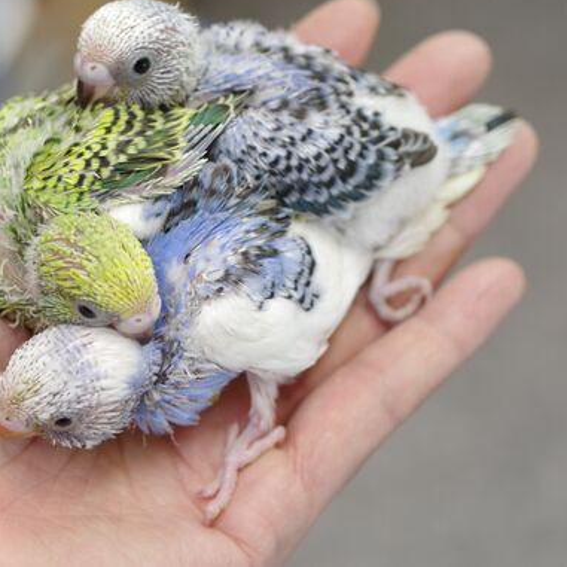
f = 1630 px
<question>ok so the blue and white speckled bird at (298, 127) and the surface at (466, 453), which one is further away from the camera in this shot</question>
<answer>The surface at (466, 453)</answer>
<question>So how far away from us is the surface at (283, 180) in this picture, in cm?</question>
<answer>33.2 cm</answer>
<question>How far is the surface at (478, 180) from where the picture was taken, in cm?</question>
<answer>38.2 cm</answer>
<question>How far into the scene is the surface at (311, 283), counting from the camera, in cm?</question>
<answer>32.8 cm</answer>
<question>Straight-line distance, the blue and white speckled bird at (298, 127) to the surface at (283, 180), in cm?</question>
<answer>1.2 cm</answer>
